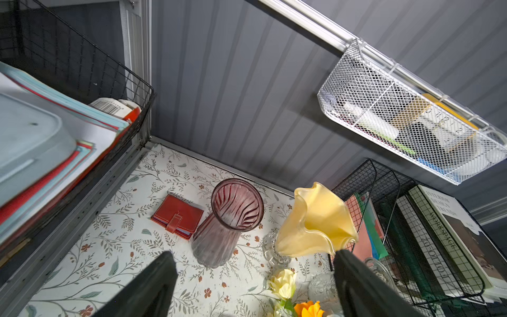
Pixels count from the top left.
In the left-right direction, the red wallet at (178, 216) is displaced from the claw by 185 millimetres left.
Only counting the approach direction, the red wallet at (178, 216) is forward of the fingertip plane by 270 millimetres.
The lateral shift required before the jaws line up with the cream-yellow wavy-rimmed vase at (319, 206) is 158 millimetres right.
Projected onto the approach axis, the distance from the fingertips to the cream-yellow wavy-rimmed vase at (319, 206) comes to 266 millimetres.
